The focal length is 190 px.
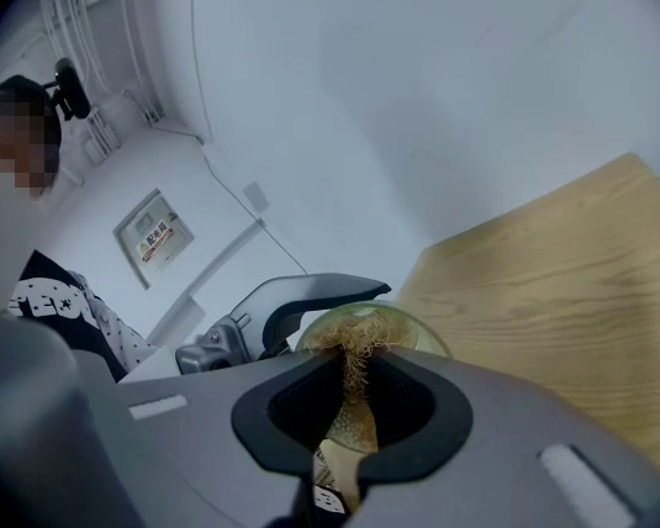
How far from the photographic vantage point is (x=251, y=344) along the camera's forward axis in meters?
0.122

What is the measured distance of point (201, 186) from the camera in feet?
3.686

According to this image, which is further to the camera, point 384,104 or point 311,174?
point 311,174

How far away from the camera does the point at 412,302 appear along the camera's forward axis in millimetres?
427

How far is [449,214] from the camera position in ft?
1.365

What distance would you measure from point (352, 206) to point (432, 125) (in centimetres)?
39.9

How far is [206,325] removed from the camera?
1058 mm

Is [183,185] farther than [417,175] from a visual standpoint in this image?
Yes

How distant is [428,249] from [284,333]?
55.0 centimetres

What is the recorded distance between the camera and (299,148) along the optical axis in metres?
0.602

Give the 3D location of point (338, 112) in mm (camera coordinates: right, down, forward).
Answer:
(14, -395, 401)

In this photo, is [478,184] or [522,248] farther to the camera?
[478,184]

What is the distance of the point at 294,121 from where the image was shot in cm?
51.7

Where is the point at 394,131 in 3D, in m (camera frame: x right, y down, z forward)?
(0.142, -0.305, 0.351)

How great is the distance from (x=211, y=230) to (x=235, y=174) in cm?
39.6

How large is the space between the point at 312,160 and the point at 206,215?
0.901m

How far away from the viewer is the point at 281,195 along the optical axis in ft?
3.166
